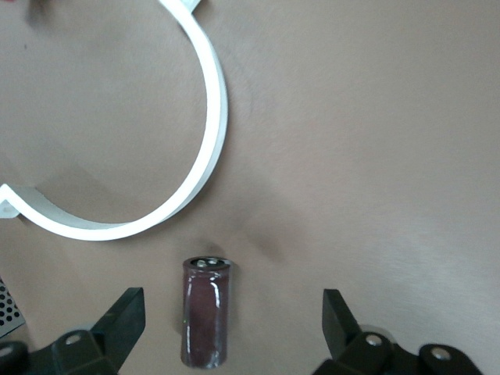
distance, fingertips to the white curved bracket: 5.8 inches
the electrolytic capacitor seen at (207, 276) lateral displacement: 0.6 inches to the left
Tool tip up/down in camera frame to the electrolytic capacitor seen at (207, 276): up
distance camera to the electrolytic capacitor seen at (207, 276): 7.0 inches
